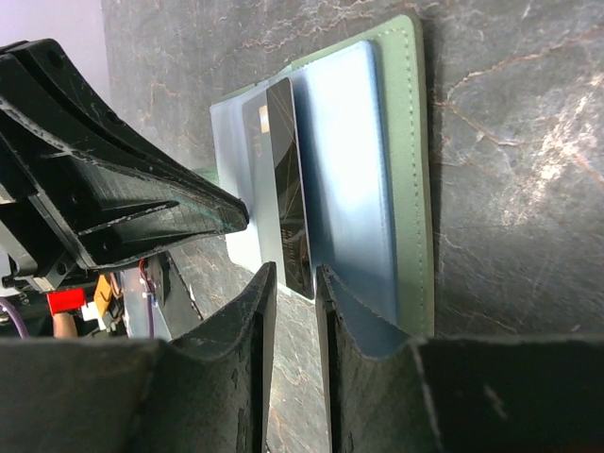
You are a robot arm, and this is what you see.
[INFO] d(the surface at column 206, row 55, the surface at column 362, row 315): 8.3 inches.
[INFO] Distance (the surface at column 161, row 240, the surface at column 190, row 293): 7.4 inches.
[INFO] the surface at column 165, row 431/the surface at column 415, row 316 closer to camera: The surface at column 165, row 431.
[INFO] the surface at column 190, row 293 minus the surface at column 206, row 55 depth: 5.2 inches.
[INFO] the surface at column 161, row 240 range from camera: 7.6 inches.
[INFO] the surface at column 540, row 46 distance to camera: 3.2 inches.
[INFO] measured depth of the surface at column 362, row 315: 3.6 inches.
